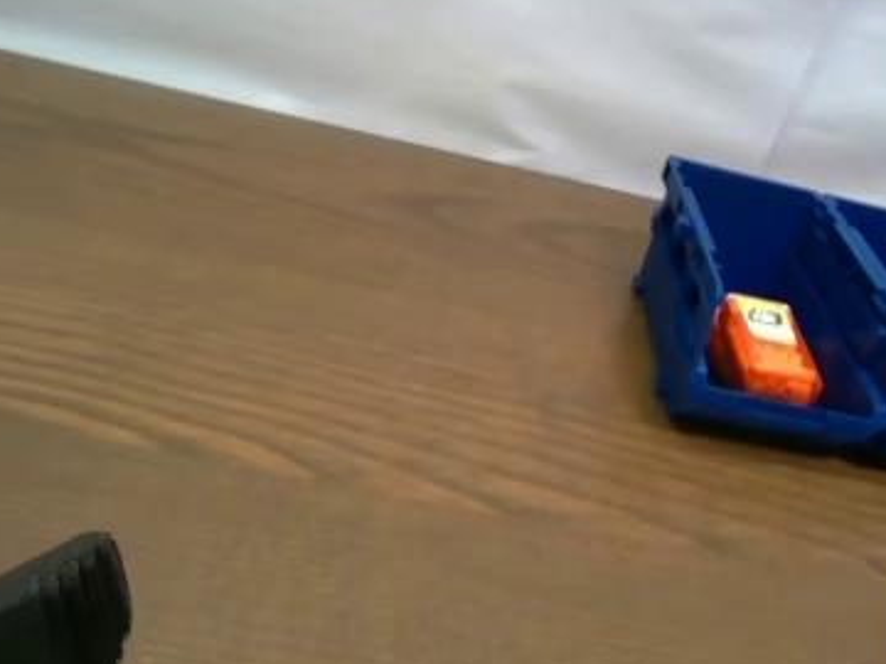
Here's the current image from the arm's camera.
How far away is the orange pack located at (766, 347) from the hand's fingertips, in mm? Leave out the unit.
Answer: 322
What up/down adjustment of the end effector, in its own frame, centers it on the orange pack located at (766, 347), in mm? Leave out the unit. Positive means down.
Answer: 122
